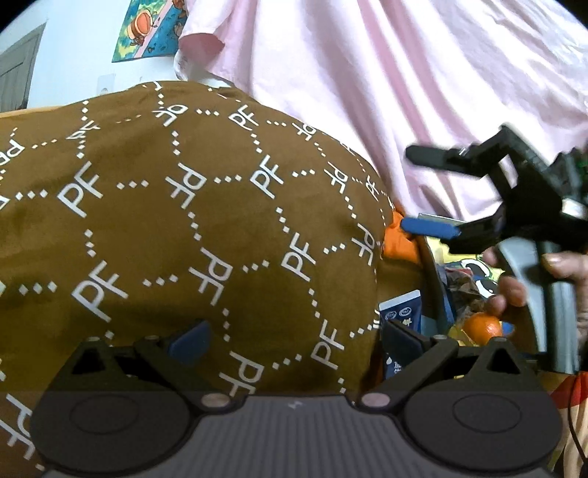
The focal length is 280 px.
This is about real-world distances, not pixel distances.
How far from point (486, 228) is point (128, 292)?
270 mm

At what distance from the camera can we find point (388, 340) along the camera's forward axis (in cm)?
12.2

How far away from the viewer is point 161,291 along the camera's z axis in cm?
14.5

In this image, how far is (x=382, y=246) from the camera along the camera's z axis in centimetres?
29.2

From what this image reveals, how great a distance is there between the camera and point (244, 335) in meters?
0.174

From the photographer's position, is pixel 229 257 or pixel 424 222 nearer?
pixel 229 257

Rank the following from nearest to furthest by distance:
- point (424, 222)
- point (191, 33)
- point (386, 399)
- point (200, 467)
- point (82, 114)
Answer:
point (200, 467), point (386, 399), point (82, 114), point (424, 222), point (191, 33)

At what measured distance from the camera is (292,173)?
0.775 ft

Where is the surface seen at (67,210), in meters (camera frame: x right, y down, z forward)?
(-0.138, -0.027, 0.120)

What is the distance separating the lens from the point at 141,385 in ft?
0.199

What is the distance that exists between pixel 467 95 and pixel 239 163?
0.391 metres

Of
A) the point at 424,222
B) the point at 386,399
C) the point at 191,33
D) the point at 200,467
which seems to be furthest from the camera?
the point at 191,33

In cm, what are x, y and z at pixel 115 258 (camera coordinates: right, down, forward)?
(-10.3, 0.1, 13.1)

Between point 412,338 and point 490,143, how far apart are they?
132 millimetres

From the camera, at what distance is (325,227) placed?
0.235m

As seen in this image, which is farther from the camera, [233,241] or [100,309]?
[233,241]

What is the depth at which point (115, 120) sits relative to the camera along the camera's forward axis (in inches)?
6.47

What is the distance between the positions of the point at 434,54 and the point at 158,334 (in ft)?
1.641

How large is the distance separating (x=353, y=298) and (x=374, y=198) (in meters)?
0.137

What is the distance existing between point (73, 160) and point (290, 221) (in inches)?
6.96

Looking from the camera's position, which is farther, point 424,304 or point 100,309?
point 424,304

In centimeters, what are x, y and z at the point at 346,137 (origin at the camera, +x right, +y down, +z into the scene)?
(7.2, -16.8, 35.8)

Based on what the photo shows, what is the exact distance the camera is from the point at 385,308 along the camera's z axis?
248 mm
